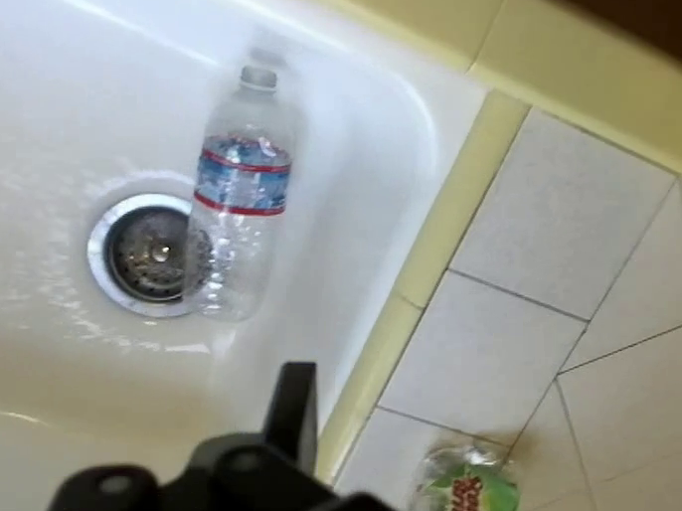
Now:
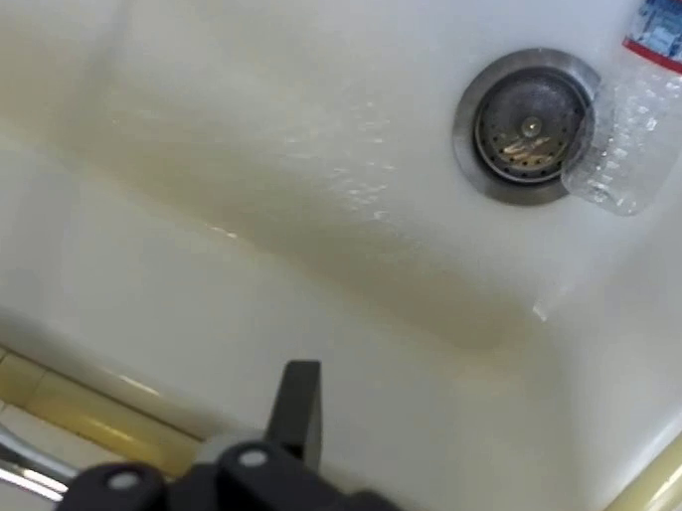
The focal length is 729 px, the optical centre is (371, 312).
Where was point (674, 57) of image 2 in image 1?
[224, 202]
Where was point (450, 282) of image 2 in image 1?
[128, 388]
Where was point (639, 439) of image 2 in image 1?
hidden
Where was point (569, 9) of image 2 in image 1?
[152, 163]
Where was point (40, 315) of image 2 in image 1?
out of view
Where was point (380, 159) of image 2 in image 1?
[32, 301]
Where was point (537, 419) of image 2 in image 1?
hidden
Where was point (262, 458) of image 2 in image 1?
on the gripper
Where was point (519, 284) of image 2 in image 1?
[188, 379]
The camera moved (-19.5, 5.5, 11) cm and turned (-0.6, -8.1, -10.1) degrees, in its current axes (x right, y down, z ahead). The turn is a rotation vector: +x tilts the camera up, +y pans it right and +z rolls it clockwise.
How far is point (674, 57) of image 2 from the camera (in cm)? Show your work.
Match in image 1: (224, 202)
Lens distortion: small
Corrected for the turn = (224, 202) rotated by (0.6, 8.1, 10.1) degrees = (350, 181)
Disparity in x = 350 - 674 = -324 px
Pixels from centre = 350 - 371 = -21 px
Depth = (focal length · move right - pixels from centre · move ahead) / disparity = (729 · (-19.5) - (-21) · 11) / (-324) = (-14215.5 - (-231)) / (-324) = -13984.5 / (-324) = 43.2 cm
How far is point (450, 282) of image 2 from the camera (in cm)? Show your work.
Match in image 1: (128, 388)
Lens distortion: small
Corrected for the turn = (128, 388) rotated by (0.6, 8.1, 10.1) degrees = (229, 344)
Disparity in x = 229 - 450 = -221 px
Pixels from centre = 229 - 371 = -142 px
Depth = (focal length · move right - pixels from centre · move ahead) / disparity = (729 · (-19.5) - (-142) · 11) / (-221) = (-14215.5 - (-1562)) / (-221) = -12653.5 / (-221) = 57.3 cm
